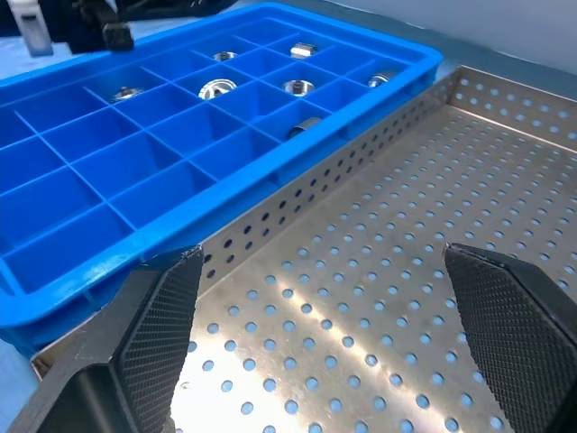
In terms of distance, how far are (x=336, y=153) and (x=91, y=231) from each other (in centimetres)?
17.0

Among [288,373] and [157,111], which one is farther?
[157,111]

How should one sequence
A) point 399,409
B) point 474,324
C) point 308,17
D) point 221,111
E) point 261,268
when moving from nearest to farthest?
point 474,324 < point 399,409 < point 261,268 < point 221,111 < point 308,17

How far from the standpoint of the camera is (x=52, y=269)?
208 mm

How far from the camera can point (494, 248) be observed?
257 millimetres

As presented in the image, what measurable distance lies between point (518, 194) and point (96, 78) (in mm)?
396

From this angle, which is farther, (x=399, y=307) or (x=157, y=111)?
(x=157, y=111)

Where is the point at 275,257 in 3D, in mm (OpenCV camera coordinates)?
(-5, 29, 244)

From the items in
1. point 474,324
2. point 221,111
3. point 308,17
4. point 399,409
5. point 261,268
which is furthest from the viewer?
point 308,17

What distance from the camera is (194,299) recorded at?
0.094 metres

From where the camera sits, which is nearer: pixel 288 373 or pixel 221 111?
pixel 288 373

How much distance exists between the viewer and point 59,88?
0.319 m

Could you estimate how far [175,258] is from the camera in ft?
0.279

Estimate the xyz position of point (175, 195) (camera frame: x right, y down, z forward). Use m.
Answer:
(-0.077, -0.014, 0.258)

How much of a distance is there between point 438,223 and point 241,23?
345 mm

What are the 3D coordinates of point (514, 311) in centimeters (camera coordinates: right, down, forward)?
(4.8, 2.0, 7.2)

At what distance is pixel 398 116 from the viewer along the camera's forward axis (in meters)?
0.313

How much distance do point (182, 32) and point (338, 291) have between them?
1.091ft

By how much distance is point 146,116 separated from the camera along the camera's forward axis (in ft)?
1.082

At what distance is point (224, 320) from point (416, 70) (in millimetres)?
273

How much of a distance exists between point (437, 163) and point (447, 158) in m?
0.014

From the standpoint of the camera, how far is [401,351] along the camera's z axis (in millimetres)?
202

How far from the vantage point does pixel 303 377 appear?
0.190 meters
